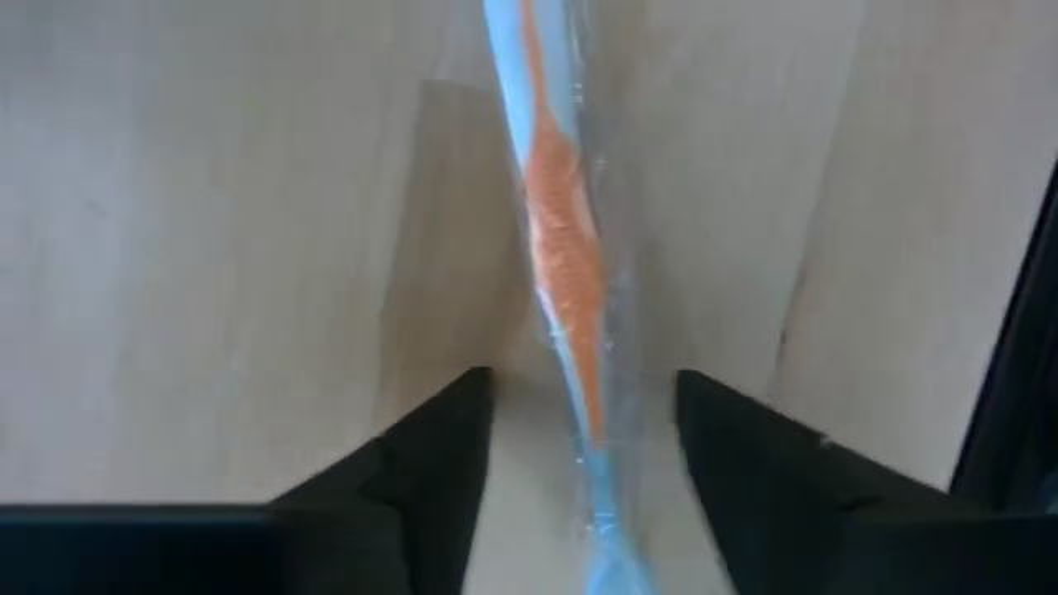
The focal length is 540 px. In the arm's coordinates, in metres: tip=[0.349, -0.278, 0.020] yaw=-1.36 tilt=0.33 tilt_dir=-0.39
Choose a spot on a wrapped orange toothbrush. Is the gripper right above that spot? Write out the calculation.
Wrapped orange toothbrush: at (562, 283)
Spot straight below the gripper: (581, 395)
Offset right in the image ≈ -0.007 m
Offset up in the image ≈ 0.024 m
Image right, in the arm's axes = (cos(yaw), sin(yaw)) = (cos(-1.36), sin(-1.36)) = (0.209, -0.978)
Image up, in the arm's axes = (-sin(yaw), cos(yaw)) = (0.978, 0.209)
Move = offset right × image right + offset up × image up = -0.007 × (0.209, -0.978) + 0.024 × (0.978, 0.209) = (0.022, 0.012) m
Goal = tip + move = (0.349, -0.278) + (0.022, 0.012) = (0.371, -0.266) m
Distance to move = √(0.022² + 0.012²) = 0.025 m
Lined up (within 0.02 m)? 0.025 ≥ 0.02, so no
